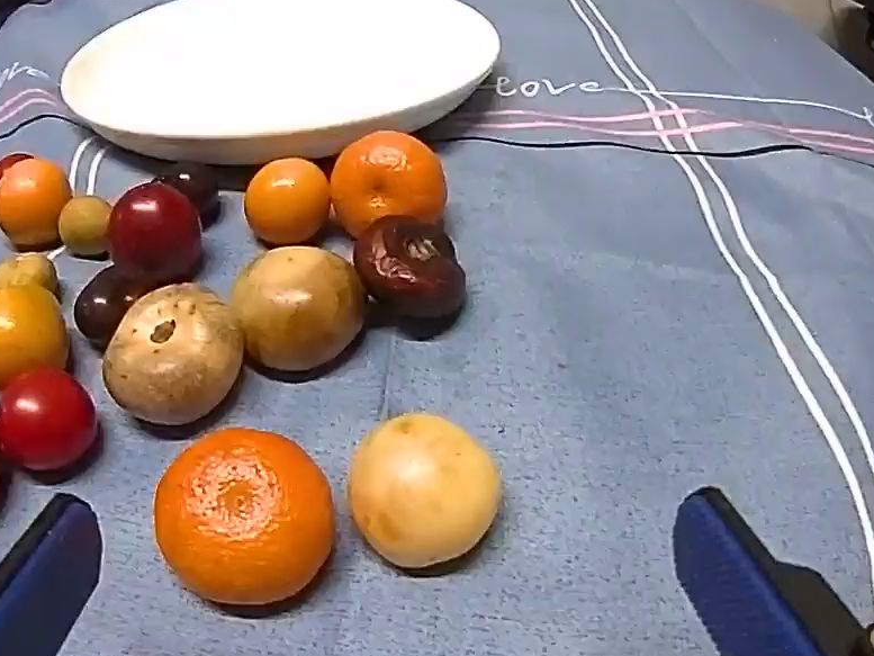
On screen, relative to the small yellow fruit near (420, 477), is the white plate near (295, 65) up or down?
=> Up.
In comparison to the small yellow fruit near (420, 477), how is the white plate near (295, 65) placed relative to the camera: closer or farther?
=> Farther.
Is the small yellow fruit near (420, 477) too wide for the jaws at an opening of 3 in? (yes/no)
=> No.
